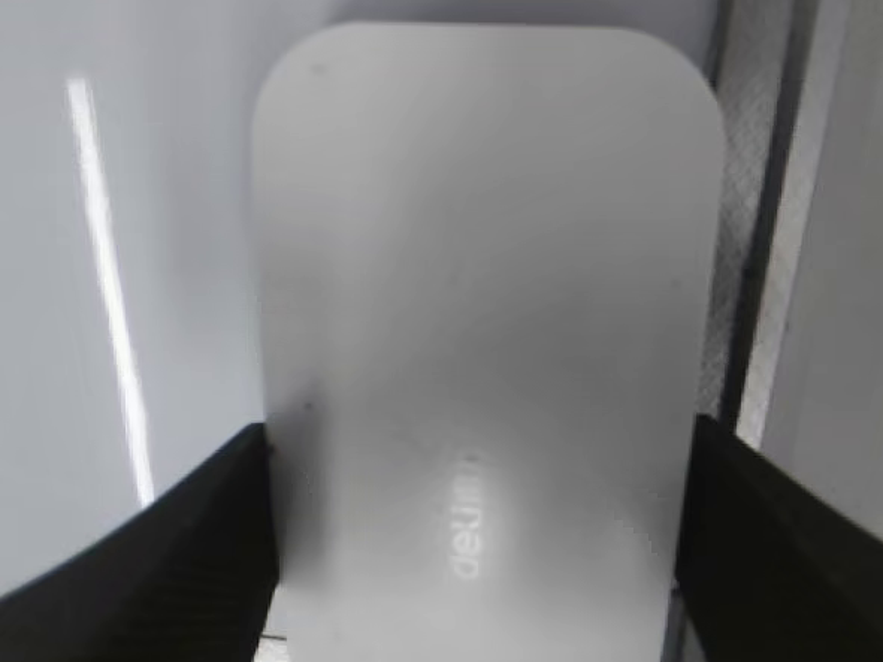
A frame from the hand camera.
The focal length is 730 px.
Distance between end-effector fingertips and the eraser at 480,356?
The gap is 30 mm.
